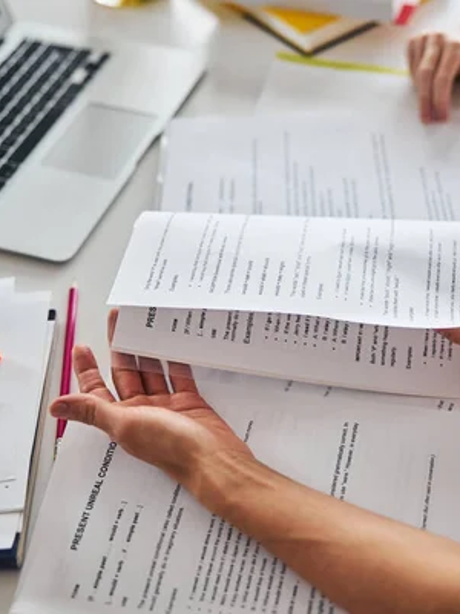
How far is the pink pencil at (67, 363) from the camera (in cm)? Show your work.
Opposite edges: (74, 286), (61, 438)
Physical span across the view ≈ 12.9 cm
Span in the image = √((74 − 61)² + (438 − 286)²) = 153 px
Focal length ≈ 900 px
Depth = focal length × physical span / span in the image = 900 × 12.9 / 153 = 75.9 cm
